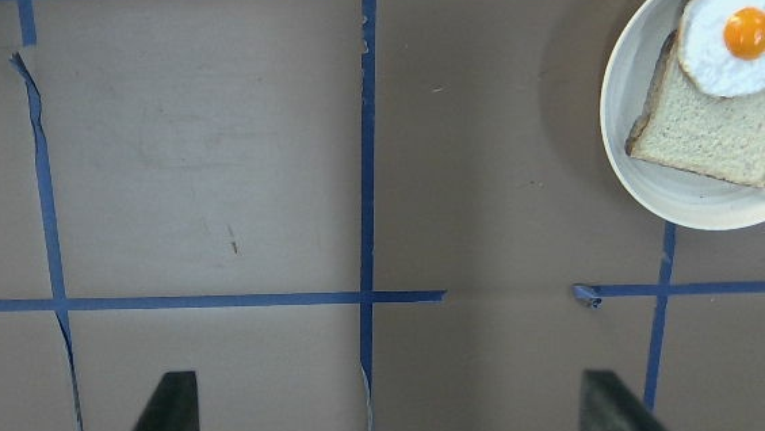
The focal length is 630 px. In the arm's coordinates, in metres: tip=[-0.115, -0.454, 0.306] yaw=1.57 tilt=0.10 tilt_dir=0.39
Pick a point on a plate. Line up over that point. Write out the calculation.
Plate: pixel (688, 199)
Spot straight below the gripper: (338, 152)
Gap right in the image ≈ 0.264 m
Gap up in the image ≈ -0.043 m
Image right, in the arm's axes = (cos(yaw), sin(yaw)) = (cos(1.57), sin(1.57)) = (0.001, 1.000)
Image up, in the arm's axes = (-sin(yaw), cos(yaw)) = (-1.000, 0.001)
Move = gap right · image right + gap up · image up = 0.264 · (0.001, 1.000) + (-0.043) · (-1.000, 0.001) = (0.043, 0.264) m
Goal = tip + move = (-0.115, -0.454) + (0.043, 0.264) = (-0.072, -0.190) m
Distance to move = √(0.043² + 0.264²) = 0.267 m
Lined up before moving (within 0.02 m)? 0.267 ≥ 0.02, so no
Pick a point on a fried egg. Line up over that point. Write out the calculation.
Fried egg: pixel (720, 35)
Spot straight below the gripper: (338, 152)
Gap right in the image ≈ 0.262 m
Gap up in the image ≈ 0.080 m
Image right, in the arm's axes = (cos(yaw), sin(yaw)) = (cos(1.57), sin(1.57)) = (0.001, 1.000)
Image up, in the arm's axes = (-sin(yaw), cos(yaw)) = (-1.000, 0.001)
Move = gap right · image right + gap up · image up = 0.262 · (0.001, 1.000) + 0.080 · (-1.000, 0.001) = (-0.080, 0.262) m
Goal = tip + move = (-0.115, -0.454) + (-0.080, 0.262) = (-0.195, -0.192) m
Distance to move = √((-0.080)² + 0.262²) = 0.274 m
Lined up before moving (within 0.02 m)? 0.274 ≥ 0.02, so no
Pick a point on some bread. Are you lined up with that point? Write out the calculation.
Bread: pixel (688, 130)
Spot straight below the gripper: (338, 152)
Gap right in the image ≈ 0.252 m
Gap up in the image ≈ 0.012 m
Image right, in the arm's axes = (cos(yaw), sin(yaw)) = (cos(1.57), sin(1.57)) = (0.001, 1.000)
Image up, in the arm's axes = (-sin(yaw), cos(yaw)) = (-1.000, 0.001)
Move = gap right · image right + gap up · image up = 0.252 · (0.001, 1.000) + 0.012 · (-1.000, 0.001) = (-0.012, 0.252) m
Goal = tip + move = (-0.115, -0.454) + (-0.012, 0.252) = (-0.127, -0.202) m
Distance to move = √((-0.012)² + 0.252²) = 0.252 m
Lined up (within 0.02 m)? 0.252 ≥ 0.02, so no
